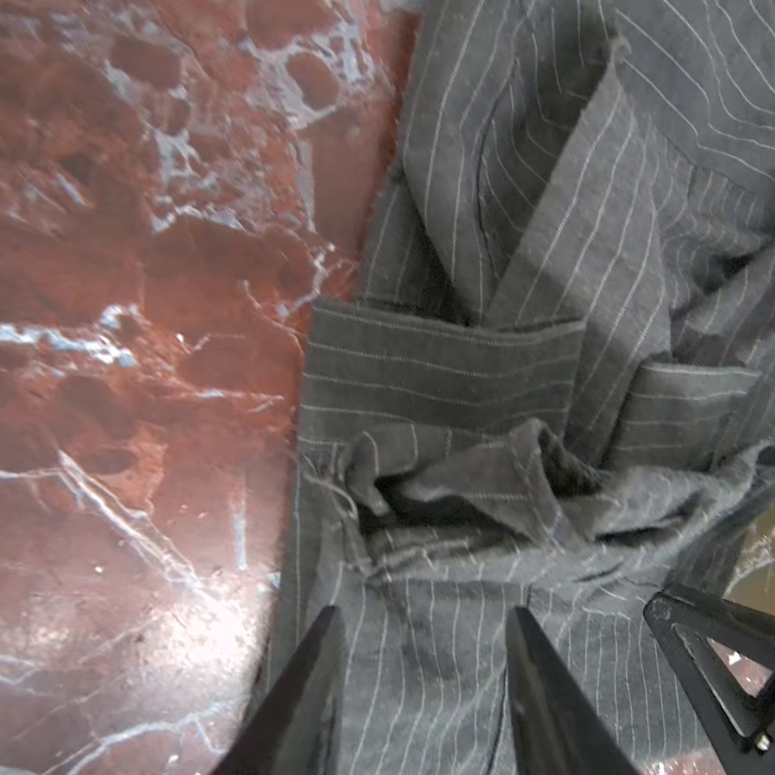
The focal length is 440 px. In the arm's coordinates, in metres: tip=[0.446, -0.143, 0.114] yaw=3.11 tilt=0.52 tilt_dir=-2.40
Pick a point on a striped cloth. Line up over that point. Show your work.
Striped cloth: at (579, 149)
Going straight down, the gripper lands at: (334, 485)
Offset right in the picture ~ 0.083 m
Offset up in the picture ~ 0.124 m
Picture right, in the arm's axes = (cos(yaw), sin(yaw)) = (cos(3.11), sin(3.11)) = (-1.000, 0.032)
Picture up, in the arm's axes = (-sin(yaw), cos(yaw)) = (-0.032, -1.000)
Move = offset right * picture right + offset up * picture up = 0.083 * (-1.000, 0.032) + 0.124 * (-0.032, -1.000) = (-0.087, -0.121) m
Target = tip + move = (0.446, -0.143) + (-0.087, -0.121) = (0.359, -0.264) m
Distance to move = sqrt((-0.087)**2 + (-0.121)**2) = 0.149 m
Lined up before the move (within 0.02 m)? 0.149 >= 0.02, so no
